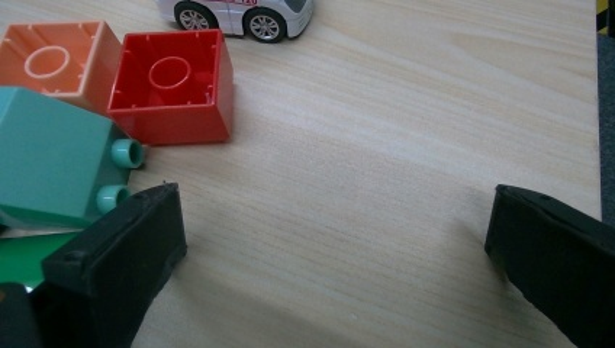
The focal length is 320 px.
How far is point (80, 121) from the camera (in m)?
0.091
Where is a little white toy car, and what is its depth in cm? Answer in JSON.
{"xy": [274, 19], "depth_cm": 12.1}
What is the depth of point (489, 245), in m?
0.094
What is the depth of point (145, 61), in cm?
10.6
